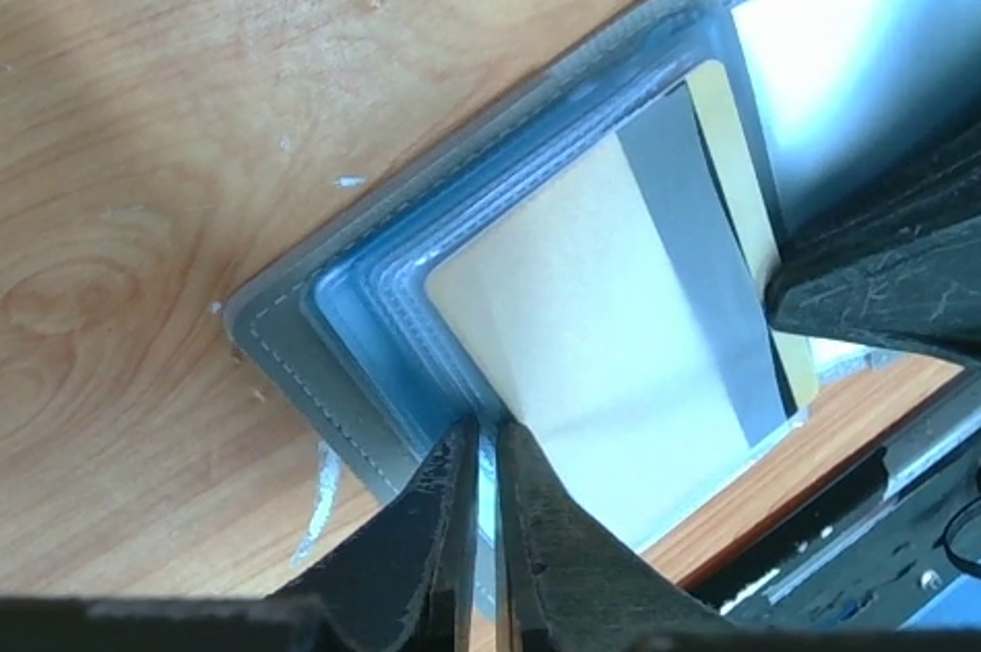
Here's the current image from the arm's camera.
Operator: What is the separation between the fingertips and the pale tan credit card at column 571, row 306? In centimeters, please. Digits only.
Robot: 2.8
